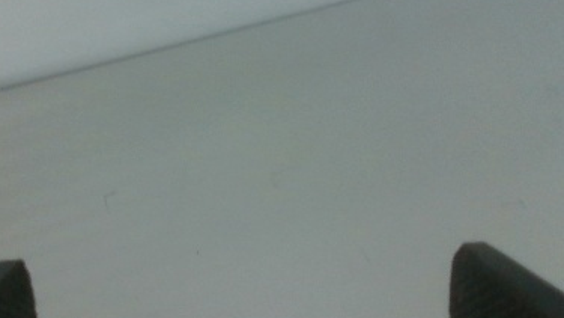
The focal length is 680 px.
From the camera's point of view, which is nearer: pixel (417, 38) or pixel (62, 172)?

pixel (62, 172)

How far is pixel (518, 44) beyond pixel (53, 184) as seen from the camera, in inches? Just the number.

3.6

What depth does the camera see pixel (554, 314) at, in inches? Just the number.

3.8

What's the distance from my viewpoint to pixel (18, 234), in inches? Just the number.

17.7

